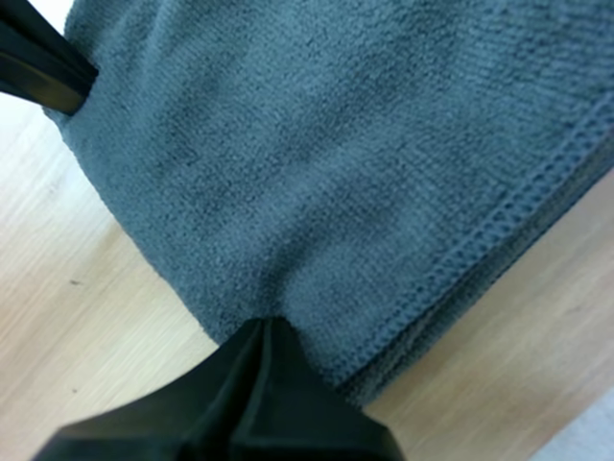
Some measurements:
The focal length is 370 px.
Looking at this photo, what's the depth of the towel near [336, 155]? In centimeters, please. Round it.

About 11 centimetres.

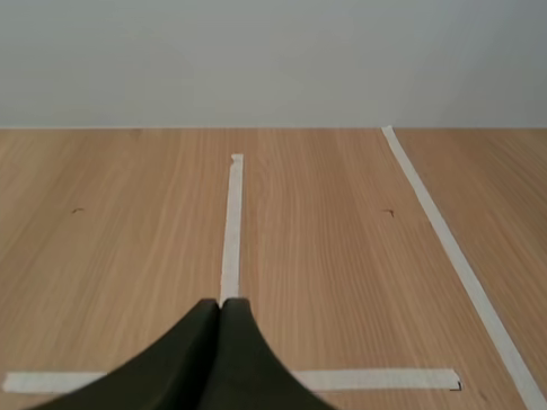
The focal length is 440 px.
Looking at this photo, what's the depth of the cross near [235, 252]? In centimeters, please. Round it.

About 32 centimetres.

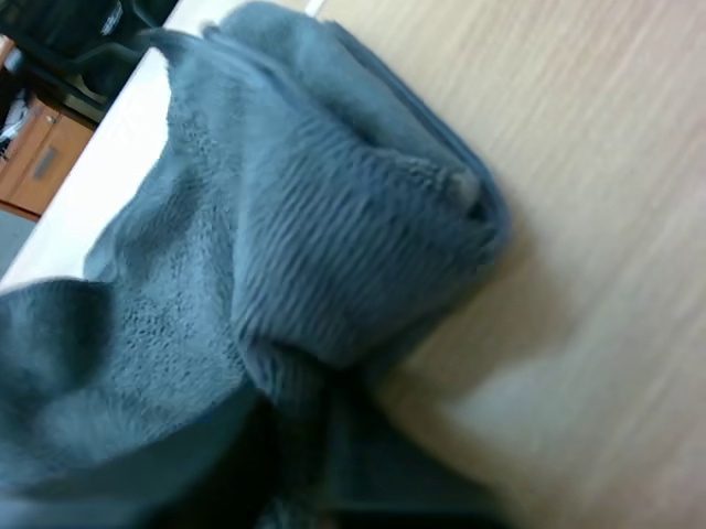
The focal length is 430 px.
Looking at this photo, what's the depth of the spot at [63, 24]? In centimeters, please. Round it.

About 139 centimetres.

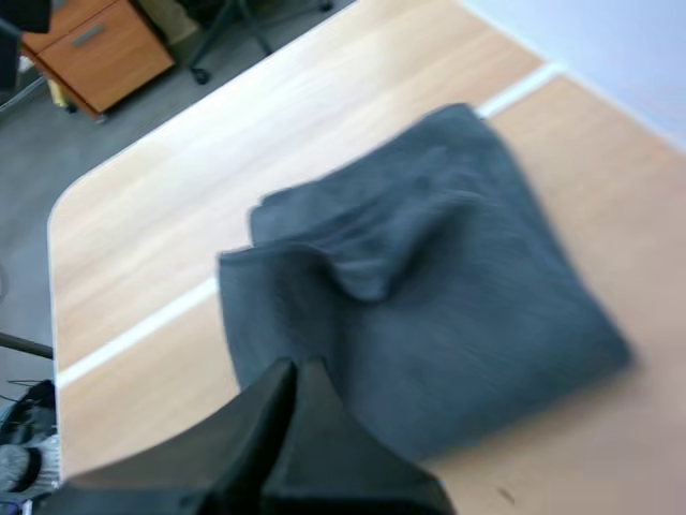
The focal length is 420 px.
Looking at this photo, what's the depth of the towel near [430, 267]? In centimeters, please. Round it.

About 23 centimetres.

